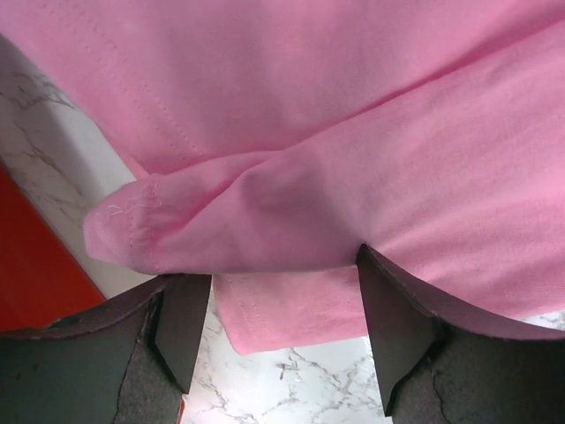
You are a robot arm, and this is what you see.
Operator: distance camera the point at column 280, row 94
I need it in centimetres. A rough figure will do.
Robot: about 12 cm
Operator: The point at column 388, row 311 — depth? I need it in centimetres. A rough figure will do.
Robot: about 11 cm
Operator: Checking: how far is the point at column 472, row 155 from my camera right now? I need it in centimetres. A rough figure will do.
Robot: about 13 cm
Operator: What's the depth of the point at column 22, row 165 in this frame? I need it in centimetres. A rough figure will do.
Robot: about 15 cm
Operator: Check: the point at column 376, row 230 nearer than 20 cm to camera?
Robot: yes
